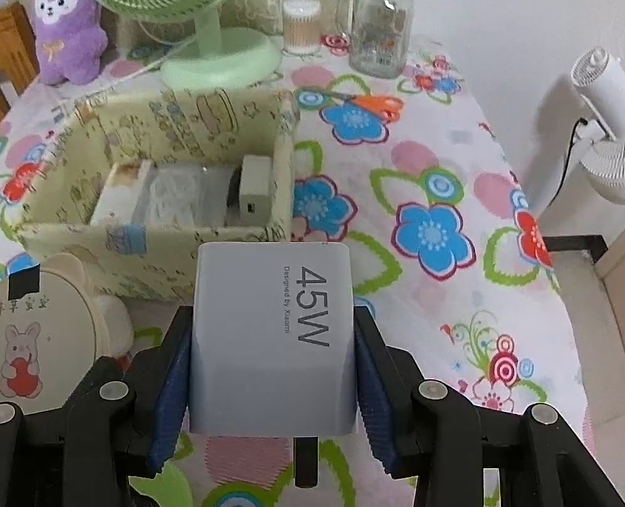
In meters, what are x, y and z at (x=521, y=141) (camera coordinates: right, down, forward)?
(0.490, -0.245, 0.772)

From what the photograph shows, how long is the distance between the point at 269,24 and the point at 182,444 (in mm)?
592

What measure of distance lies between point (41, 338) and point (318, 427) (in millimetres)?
108

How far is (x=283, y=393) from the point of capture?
0.097 metres

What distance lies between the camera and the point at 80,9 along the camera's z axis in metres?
0.399

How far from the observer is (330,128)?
41.8 cm

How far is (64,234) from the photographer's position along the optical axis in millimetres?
211

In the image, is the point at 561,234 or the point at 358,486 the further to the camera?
the point at 561,234

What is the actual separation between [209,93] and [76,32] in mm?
337

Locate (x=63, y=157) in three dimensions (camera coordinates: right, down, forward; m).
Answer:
(-0.206, -0.077, 0.265)

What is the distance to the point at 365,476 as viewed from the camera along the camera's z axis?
0.233 meters

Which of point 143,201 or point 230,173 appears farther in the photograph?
point 230,173

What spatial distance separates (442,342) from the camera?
28.8 cm

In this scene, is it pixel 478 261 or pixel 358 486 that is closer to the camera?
pixel 358 486

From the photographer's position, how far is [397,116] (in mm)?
436

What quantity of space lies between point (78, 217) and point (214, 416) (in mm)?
274

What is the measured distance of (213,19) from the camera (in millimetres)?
425
